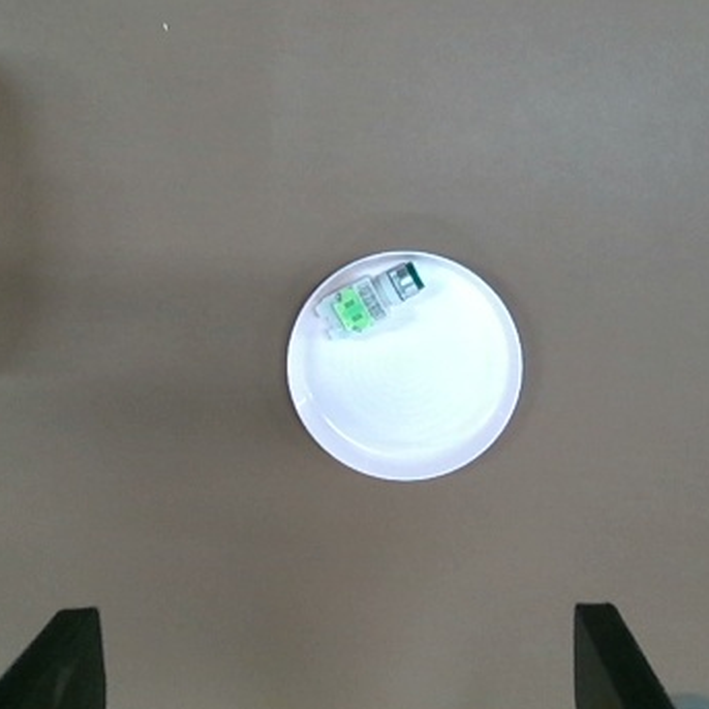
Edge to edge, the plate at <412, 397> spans 0.18 m.
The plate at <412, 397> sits 0.65 m from the camera.
